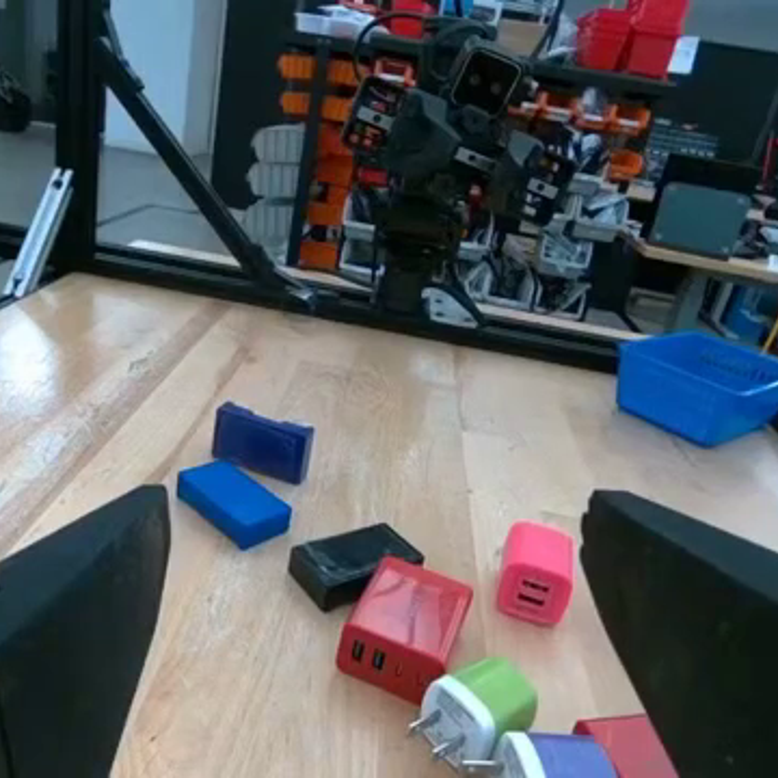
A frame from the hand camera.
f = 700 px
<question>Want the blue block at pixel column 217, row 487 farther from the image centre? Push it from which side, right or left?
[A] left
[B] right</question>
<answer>[B]</answer>
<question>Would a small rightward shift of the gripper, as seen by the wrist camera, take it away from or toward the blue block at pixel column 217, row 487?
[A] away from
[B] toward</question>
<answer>[A]</answer>
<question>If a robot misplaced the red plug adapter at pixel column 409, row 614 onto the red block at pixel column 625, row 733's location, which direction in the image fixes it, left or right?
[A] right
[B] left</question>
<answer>[B]</answer>
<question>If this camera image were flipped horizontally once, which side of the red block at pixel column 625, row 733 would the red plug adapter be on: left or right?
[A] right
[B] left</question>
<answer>[A]</answer>
